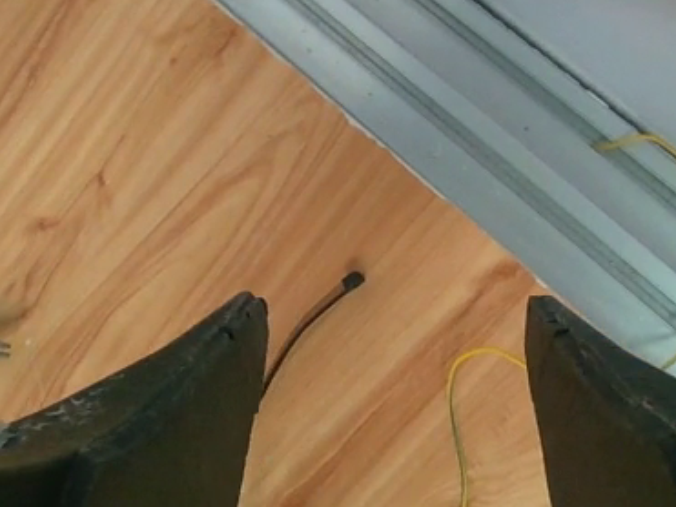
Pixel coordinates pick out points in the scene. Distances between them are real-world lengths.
**Question:** What's the length of the vector from the point at 636,413 to the point at 516,405?
**Answer:** Roughly 20.8 centimetres

**Question:** Let me check the distance from the point at 101,241 to the point at 463,456.
**Answer:** Roughly 19.7 centimetres

**Question:** How far does the camera sit from the point at 636,413?
**Answer:** Roughly 8.4 centimetres

**Question:** How far back from the lens is the point at 113,161?
**Answer:** Roughly 34.9 centimetres

